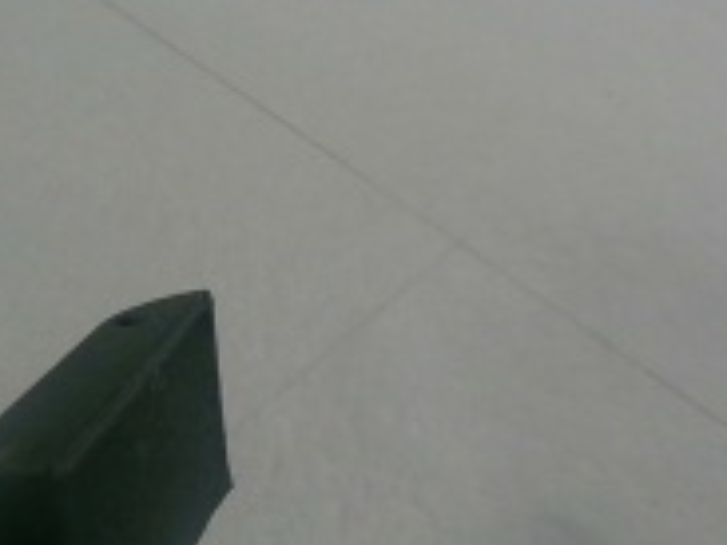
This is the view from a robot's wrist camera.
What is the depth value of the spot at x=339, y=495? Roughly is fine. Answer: 0.16 metres
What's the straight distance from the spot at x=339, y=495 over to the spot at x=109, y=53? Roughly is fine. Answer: 0.15 metres
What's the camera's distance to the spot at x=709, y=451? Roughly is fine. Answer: 0.15 metres
